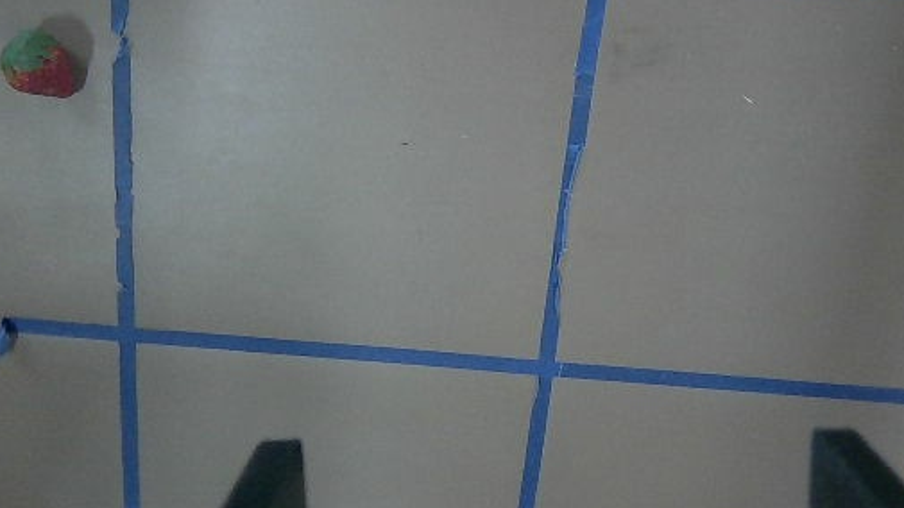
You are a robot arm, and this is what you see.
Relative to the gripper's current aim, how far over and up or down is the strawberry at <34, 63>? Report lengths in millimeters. 236 left; 76 up
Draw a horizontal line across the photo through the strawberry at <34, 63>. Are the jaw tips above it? no
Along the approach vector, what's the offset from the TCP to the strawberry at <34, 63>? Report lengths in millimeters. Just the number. 249
